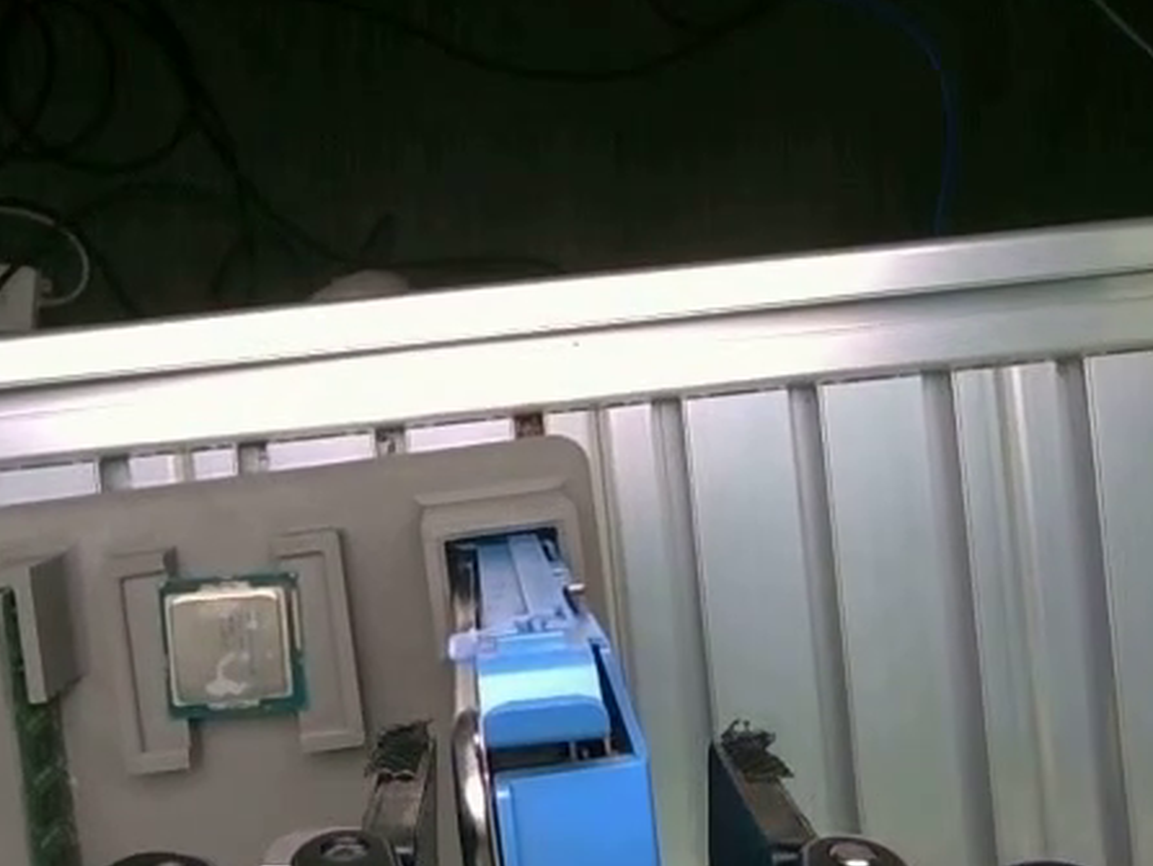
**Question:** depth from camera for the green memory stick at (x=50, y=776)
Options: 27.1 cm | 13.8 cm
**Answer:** 27.1 cm

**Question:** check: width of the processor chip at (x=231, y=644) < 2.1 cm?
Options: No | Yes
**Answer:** No

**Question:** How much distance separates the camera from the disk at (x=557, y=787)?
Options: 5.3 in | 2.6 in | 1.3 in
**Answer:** 5.3 in

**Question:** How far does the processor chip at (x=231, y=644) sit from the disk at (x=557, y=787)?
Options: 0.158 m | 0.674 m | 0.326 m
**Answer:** 0.158 m

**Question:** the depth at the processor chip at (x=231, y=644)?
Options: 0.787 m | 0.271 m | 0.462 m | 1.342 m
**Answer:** 0.271 m

